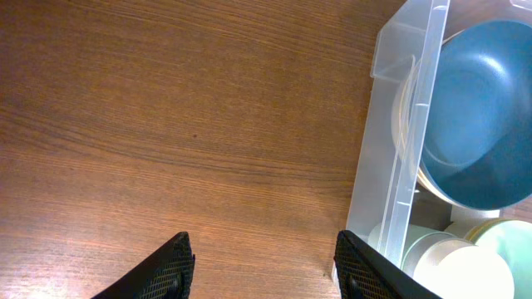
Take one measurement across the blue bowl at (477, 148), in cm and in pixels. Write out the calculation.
True size ≈ 20.4 cm
Opposite edges: (476, 26), (476, 208)
Apparent size = 208 − 26 = 182 px
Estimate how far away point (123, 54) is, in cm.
31.5
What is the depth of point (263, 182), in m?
0.34
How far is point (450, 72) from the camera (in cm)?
33.0
